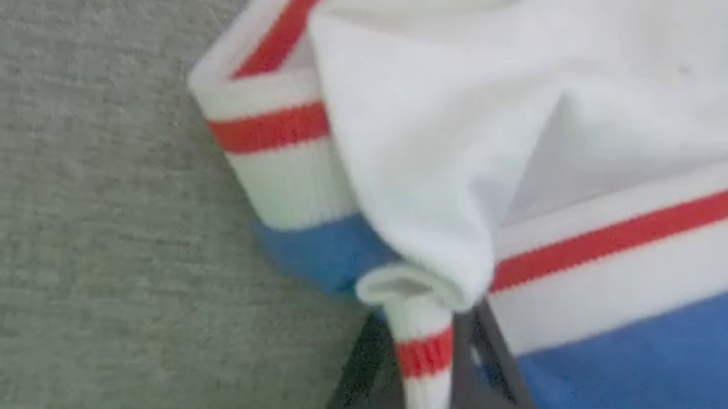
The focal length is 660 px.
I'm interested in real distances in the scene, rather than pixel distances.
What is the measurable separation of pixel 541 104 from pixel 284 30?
0.116 feet

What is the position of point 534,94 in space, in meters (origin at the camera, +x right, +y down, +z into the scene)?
(0.022, -0.014, 0.082)

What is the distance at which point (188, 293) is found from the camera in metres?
0.088

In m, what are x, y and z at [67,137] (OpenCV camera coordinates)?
(-0.038, -0.009, 0.087)

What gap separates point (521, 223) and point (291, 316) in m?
0.035

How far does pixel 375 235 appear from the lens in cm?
8.0

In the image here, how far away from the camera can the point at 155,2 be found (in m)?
0.091

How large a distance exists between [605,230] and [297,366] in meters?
0.048

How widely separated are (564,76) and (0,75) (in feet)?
0.237

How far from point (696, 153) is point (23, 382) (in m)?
0.097

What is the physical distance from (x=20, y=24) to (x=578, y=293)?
83mm

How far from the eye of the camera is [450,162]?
7.8cm

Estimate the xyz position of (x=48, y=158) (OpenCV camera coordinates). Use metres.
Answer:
(-0.040, -0.006, 0.087)

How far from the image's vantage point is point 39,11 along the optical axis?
0.089 m

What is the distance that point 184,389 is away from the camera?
8.6cm

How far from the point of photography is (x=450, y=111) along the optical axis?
0.082 metres

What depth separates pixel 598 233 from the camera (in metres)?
0.092

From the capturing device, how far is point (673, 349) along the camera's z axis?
90 mm
